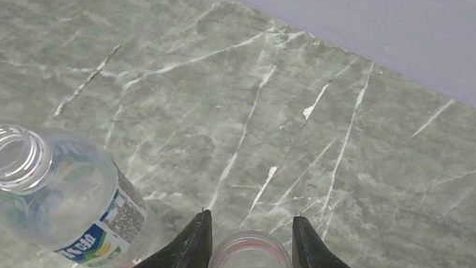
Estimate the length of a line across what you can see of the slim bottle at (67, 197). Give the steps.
True span ≈ 6.4 cm
Edges: (47, 247), (91, 142)
Apparent span = sqrt((91 - 47)^2 + (247 - 142)^2) = 114 px
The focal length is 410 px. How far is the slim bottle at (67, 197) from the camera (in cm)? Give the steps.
Distance from the camera = focal length * true span / apparent span = 410 * 6.4 / 114 = 23.0 cm
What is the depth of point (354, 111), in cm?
42.1
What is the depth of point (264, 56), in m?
0.45
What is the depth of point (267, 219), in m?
0.38
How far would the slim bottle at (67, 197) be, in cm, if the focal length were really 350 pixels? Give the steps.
Distance from the camera = focal length * true span / apparent span = 350 * 6.4 / 114 = 19.6 cm
